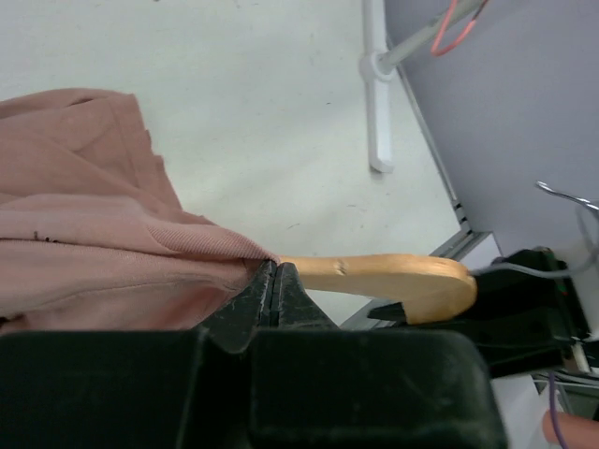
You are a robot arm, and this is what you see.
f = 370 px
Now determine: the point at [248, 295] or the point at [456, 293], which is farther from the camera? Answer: The point at [456, 293]
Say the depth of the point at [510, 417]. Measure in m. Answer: ~0.699 metres
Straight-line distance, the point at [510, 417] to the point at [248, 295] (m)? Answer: ~0.812 metres
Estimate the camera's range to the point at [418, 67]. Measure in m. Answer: ~0.704 metres
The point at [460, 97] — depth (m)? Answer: ~0.671 metres
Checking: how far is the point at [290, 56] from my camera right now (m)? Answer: ~0.540 metres
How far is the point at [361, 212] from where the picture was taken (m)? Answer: ~0.570 metres
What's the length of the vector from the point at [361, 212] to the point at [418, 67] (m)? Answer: ~0.344 metres
